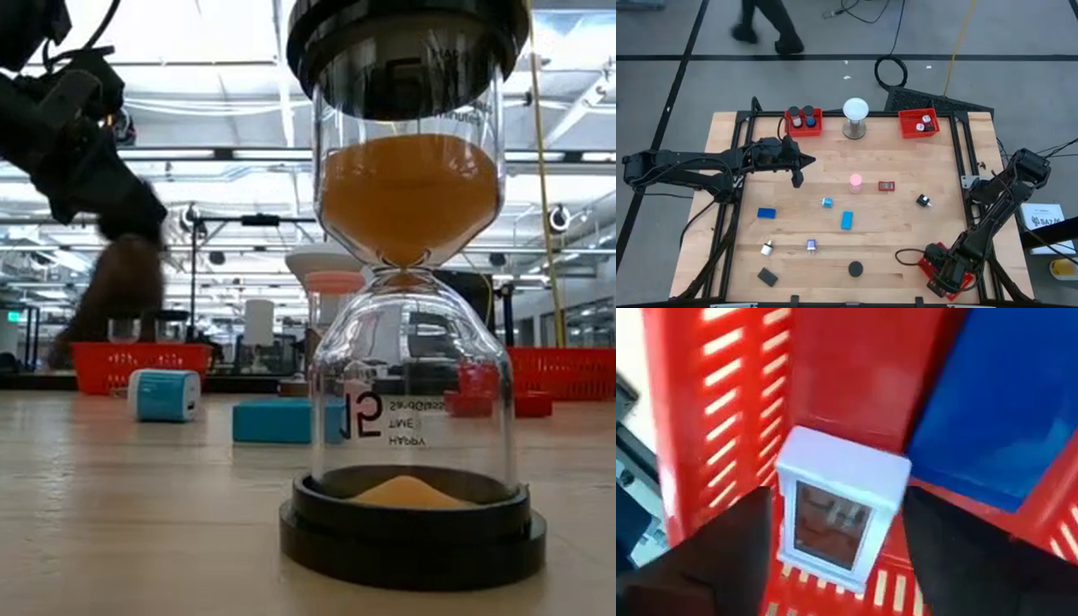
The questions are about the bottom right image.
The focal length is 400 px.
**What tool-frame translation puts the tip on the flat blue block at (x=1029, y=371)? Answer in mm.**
43 mm to the right, then 37 mm up, then 5 mm back

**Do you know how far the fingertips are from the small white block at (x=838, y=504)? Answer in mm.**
~5 mm

